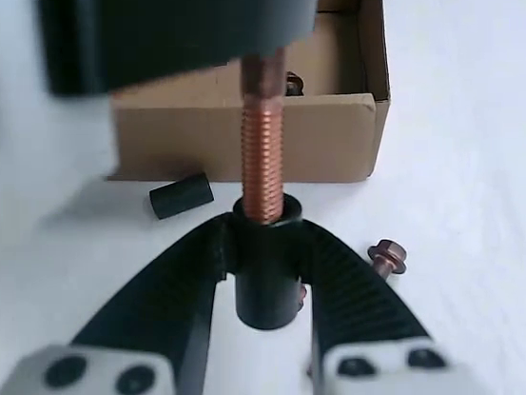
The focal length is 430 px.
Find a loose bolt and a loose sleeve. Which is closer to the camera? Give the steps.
Loose bolt: pixel (388, 254), depth: about 20.5 cm
Loose sleeve: pixel (181, 196), depth: about 24.2 cm
Depths: 20.5 < 24.2
Answer: loose bolt
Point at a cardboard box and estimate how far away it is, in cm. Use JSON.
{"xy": [318, 142], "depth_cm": 22.7}
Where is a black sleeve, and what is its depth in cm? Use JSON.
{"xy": [268, 283], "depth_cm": 12.4}
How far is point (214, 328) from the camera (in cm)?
20.7
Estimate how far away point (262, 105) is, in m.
0.098
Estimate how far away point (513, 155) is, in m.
0.254
